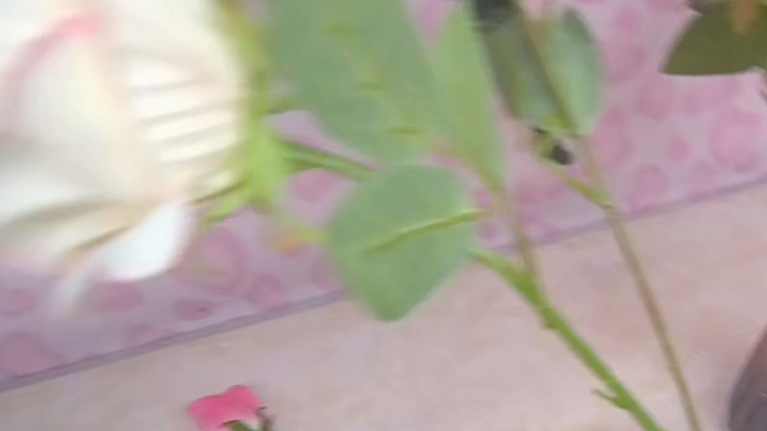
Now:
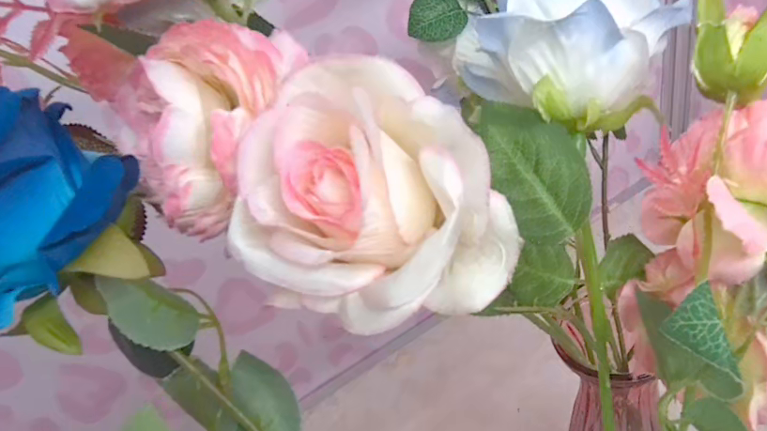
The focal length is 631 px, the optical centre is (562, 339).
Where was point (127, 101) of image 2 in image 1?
out of view
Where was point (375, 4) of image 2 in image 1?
out of view
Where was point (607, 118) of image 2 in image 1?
out of view
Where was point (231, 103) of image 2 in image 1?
out of view
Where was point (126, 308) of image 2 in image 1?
out of view
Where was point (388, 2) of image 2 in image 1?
out of view
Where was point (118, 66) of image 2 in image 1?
out of view
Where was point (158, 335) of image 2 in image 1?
out of view
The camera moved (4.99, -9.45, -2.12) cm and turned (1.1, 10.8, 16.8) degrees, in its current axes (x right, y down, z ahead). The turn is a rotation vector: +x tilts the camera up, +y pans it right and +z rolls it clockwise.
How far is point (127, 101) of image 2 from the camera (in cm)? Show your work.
In image 1: out of view, so can't triangulate
Depth ~ 20.8 cm
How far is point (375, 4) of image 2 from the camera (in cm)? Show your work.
In image 1: out of view, so can't triangulate
Depth ~ 59.0 cm
